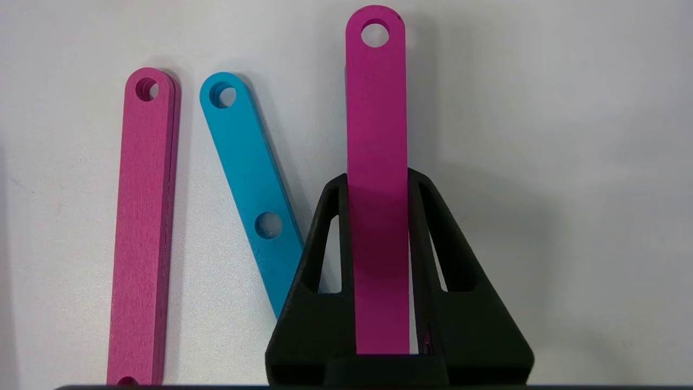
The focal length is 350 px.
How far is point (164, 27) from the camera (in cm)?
13.9
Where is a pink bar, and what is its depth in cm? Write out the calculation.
Location: (141, 228)
Endpoints: (116, 225), (172, 228)
Size in the image = √((172 − 116)² + (228 − 225)²) = 56 px
Physical size ≈ 2.0 cm
Depth = focal length × physical size / size in the image = 350 × 2.0 / 56 = 12.5 cm
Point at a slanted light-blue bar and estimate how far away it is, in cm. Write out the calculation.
Location: (249, 184)
Endpoints: (234, 200), (284, 183)
Size in the image = √((284 − 234)² + (200 − 183)²) = 53 px
Physical size ≈ 1.9 cm
Depth = focal length × physical size / size in the image = 350 × 1.9 / 53 = 12.5 cm
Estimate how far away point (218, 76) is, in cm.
13.0
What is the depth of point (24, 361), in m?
0.141
